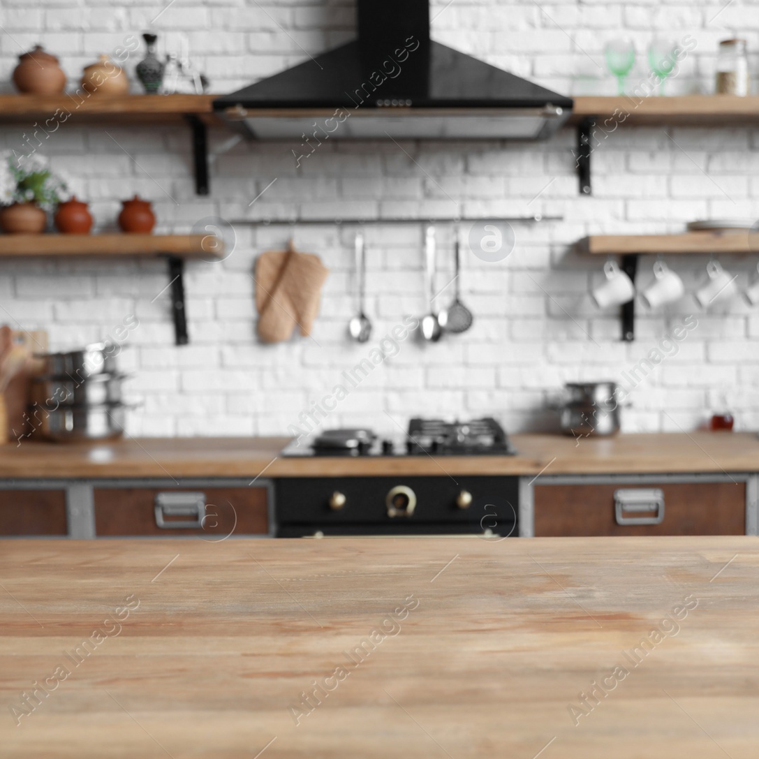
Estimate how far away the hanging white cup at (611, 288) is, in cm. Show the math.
Edges: (612, 260), (612, 306)
True span ≈ 15.5 cm
Apparent span = 306 − 260 = 46 px
Focal length ≈ 830 px
Distance = focal length × true span / apparent span = 830 × 15.5 / 46 = 279.7 cm
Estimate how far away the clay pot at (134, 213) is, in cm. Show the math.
Edges: (136, 194), (136, 233)
True span ≈ 13.4 cm
Apparent span = 233 − 194 = 39 px
Distance = focal length × true span / apparent span = 830 × 13.4 / 39 = 285.2 cm
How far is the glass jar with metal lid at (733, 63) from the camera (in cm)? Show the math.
Edges: (732, 38), (732, 95)
True span ≈ 18.9 cm
Apparent span = 95 − 38 = 57 px
Distance = focal length × true span / apparent span = 830 × 18.9 / 57 = 275.2 cm
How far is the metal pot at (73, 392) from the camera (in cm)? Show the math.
Edges: (31, 394), (122, 387)
True span ≈ 29.9 cm
Apparent span = √((122 − 31)² + (394 − 387)²) = 91 px
Distance = focal length × true span / apparent span = 830 × 29.9 / 91 = 272.7 cm
